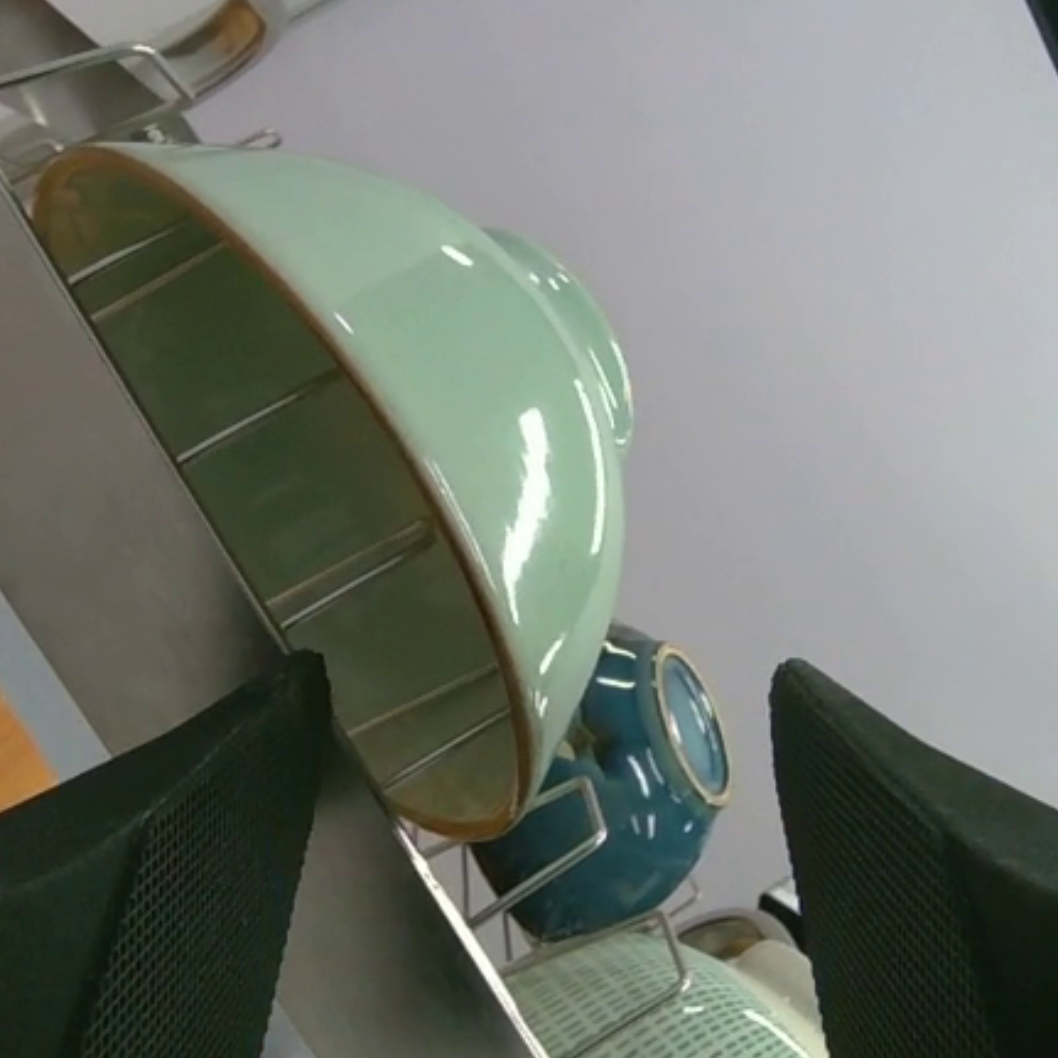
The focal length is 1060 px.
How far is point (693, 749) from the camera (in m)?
0.366
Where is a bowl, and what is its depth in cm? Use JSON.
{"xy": [366, 362], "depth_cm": 11.7}
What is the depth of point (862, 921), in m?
0.101
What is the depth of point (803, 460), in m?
0.837
